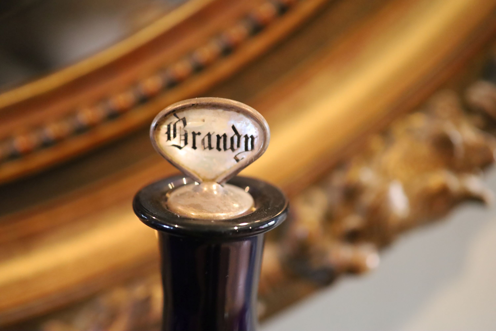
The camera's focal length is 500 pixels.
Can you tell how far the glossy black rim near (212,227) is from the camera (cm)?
The glossy black rim near (212,227) sits about 11.3cm away.

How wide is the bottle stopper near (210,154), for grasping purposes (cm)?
3.0cm, roughly.

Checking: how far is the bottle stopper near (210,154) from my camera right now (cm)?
The camera is 12.5cm from the bottle stopper near (210,154).

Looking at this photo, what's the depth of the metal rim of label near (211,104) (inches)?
Roughly 4.7in.

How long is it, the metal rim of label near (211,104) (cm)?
Best guess, 2.9cm.

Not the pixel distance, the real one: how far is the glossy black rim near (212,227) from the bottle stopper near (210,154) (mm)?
Around 20mm.

